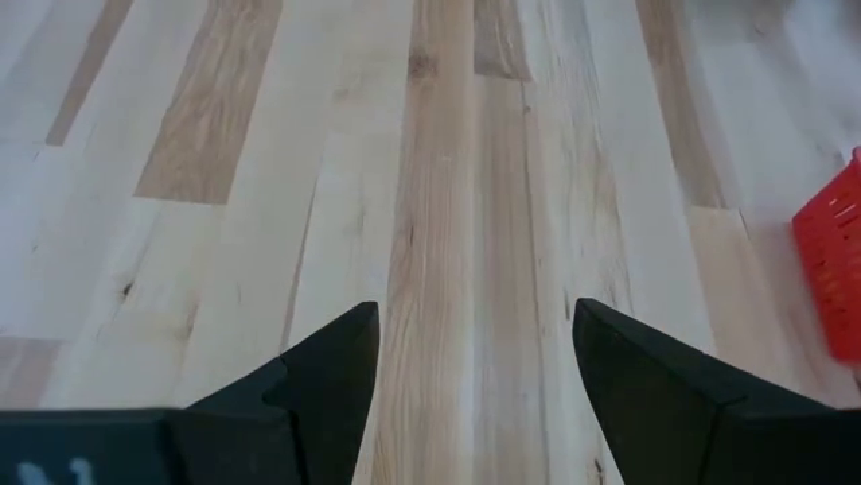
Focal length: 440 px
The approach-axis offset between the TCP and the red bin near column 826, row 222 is 0.14 m.
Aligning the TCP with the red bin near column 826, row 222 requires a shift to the right.
